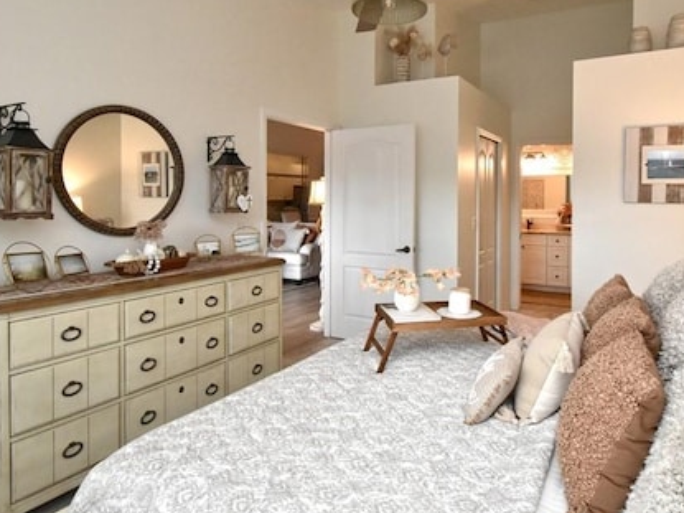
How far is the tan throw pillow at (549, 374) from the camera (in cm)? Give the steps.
Edge pixels: (564, 313), (536, 423)
True size ~ 35.5 cm
Apparent size = sqrt((564 - 536)**2 + (423 - 313)**2) = 114 px
Focal length ~ 480 px
Depth = focal length * true size / apparent size = 480 * 35.5 / 114 = 149.5 cm
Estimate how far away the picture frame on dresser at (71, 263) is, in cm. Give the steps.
Edge pixels: (53, 261), (87, 261)
True size ~ 18.0 cm
Apparent size = 87 - 53 = 34 px
Depth = focal length * true size / apparent size = 480 * 18.0 / 34 = 254.1 cm
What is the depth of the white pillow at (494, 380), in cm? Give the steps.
Edge pixels: (512, 338), (478, 424)
True size ~ 28.7 cm
Apparent size = sqrt((512 - 478)**2 + (424 - 338)**2) = 92 px
Depth = focal length * true size / apparent size = 480 * 28.7 / 92 = 149.7 cm
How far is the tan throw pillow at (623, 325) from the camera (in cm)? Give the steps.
Edge pixels: (583, 342), (660, 342)
True size ~ 24.6 cm
Apparent size = 660 - 583 = 77 px
Depth = focal length * true size / apparent size = 480 * 24.6 / 77 = 153.4 cm
